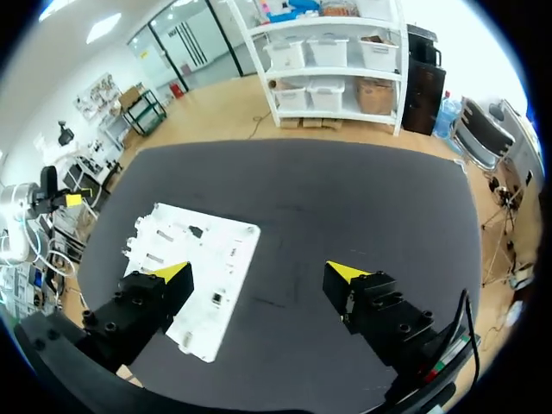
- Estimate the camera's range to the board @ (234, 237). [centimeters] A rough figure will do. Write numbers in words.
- Thirty-one centimetres.
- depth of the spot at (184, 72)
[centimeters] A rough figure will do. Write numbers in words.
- Two hundred sixty centimetres.
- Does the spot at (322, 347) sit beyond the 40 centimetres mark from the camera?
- No.
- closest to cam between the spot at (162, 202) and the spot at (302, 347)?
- The spot at (302, 347).
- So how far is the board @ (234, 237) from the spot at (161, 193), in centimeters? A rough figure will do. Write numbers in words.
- Twenty-nine centimetres.
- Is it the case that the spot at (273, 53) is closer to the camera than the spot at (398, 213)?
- No.
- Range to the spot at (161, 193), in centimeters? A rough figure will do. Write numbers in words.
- Forty-five centimetres.
